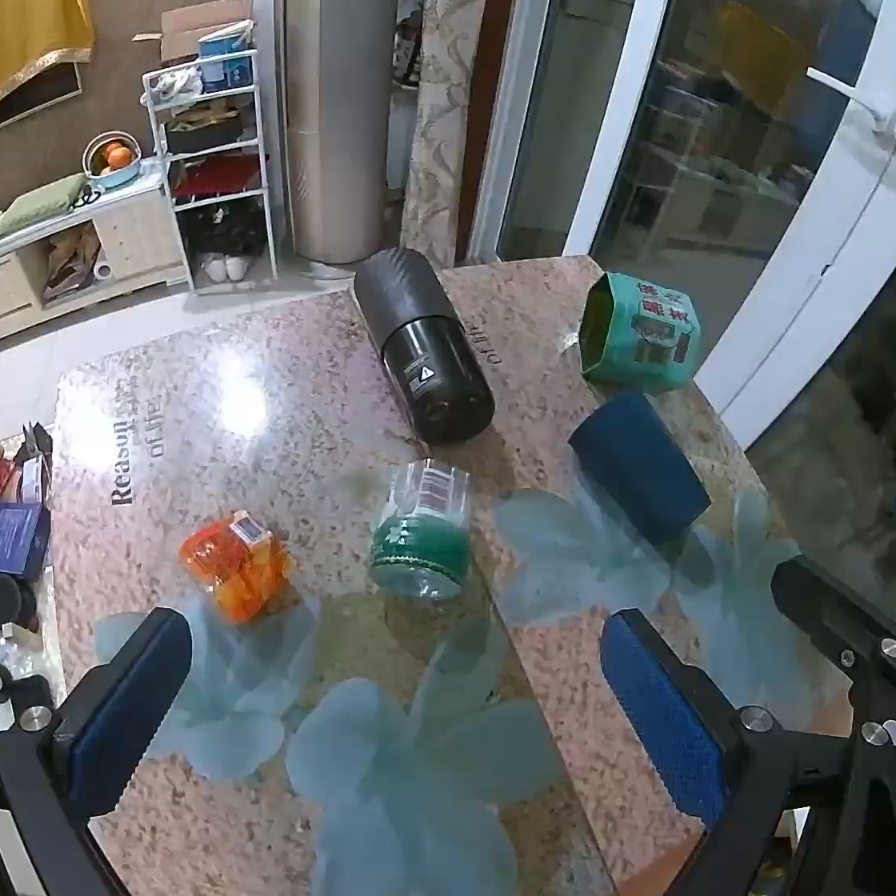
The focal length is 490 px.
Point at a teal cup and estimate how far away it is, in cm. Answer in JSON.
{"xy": [642, 330], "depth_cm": 38.4}
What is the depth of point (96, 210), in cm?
121.1
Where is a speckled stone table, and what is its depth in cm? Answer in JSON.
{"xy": [270, 390], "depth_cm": 42.6}
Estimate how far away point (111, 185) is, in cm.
121.3
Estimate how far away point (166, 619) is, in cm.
10.0
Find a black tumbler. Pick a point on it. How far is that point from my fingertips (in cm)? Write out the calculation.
Where the fingertips would meet: at (402, 601), depth ≈ 13.1 cm
Black tumbler: at (426, 354), depth ≈ 36.8 cm
Ahead = object depth − fingertip depth = 36.8 − 13.1 = 23.7 cm
Right of the fingertips ≈ 1.8 cm
Down from the fingertips ≈ -12.5 cm
Distance = √(ahead² + right² + down²) = √(23.7² + 1.8² + (-12.5)²) = 26.9 cm
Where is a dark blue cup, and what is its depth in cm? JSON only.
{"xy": [642, 466], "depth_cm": 34.6}
